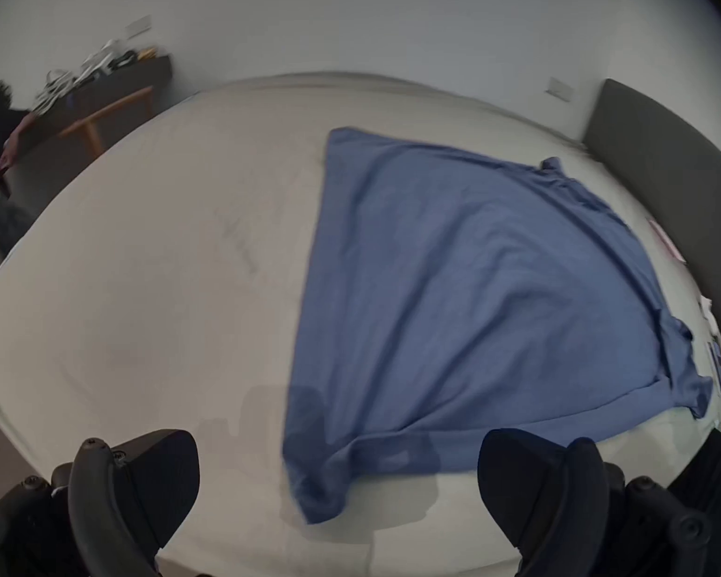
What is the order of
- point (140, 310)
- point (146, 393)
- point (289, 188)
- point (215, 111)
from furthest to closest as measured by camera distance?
point (215, 111)
point (289, 188)
point (140, 310)
point (146, 393)

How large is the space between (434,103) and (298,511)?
3.473 feet

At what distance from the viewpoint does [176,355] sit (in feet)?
0.529

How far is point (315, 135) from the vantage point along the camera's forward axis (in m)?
0.429

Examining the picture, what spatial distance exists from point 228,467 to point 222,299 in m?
0.129

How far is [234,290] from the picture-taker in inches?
7.98

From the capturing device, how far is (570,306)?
0.235 metres

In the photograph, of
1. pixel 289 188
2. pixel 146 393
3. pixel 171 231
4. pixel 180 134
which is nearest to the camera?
pixel 146 393

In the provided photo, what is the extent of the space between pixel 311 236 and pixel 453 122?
62.6 cm

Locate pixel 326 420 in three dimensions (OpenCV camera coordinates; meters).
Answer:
(-0.021, 0.083, 0.152)

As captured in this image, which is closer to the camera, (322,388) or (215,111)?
(322,388)

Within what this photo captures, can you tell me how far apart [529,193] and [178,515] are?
1.813 ft

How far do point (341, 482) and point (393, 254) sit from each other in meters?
0.192

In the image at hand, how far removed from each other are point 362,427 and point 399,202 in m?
0.249

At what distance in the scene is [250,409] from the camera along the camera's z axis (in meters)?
0.148

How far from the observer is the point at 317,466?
0.133 meters

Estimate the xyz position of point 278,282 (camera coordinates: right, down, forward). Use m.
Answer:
(-0.068, -0.005, 0.213)

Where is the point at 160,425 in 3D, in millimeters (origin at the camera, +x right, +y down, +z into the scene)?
(-134, 91, 128)

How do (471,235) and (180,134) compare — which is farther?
(180,134)

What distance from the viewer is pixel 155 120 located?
0.582 metres

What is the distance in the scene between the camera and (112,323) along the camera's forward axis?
16.7cm

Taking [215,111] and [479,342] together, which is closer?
[479,342]

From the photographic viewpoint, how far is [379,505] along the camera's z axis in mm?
123
